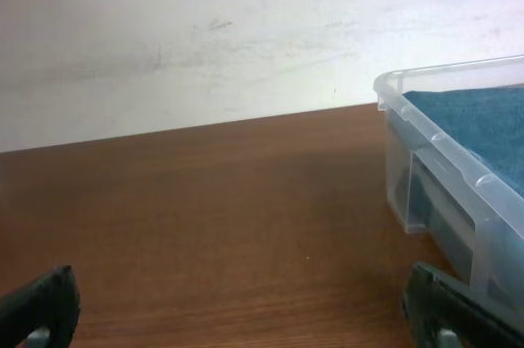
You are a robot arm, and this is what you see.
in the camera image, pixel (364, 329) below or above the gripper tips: Below.
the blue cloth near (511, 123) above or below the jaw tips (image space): Above.
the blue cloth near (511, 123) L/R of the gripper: Right.
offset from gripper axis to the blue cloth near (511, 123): Right 23.1 cm, down 2.4 cm.
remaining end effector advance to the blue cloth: 20.3 cm.
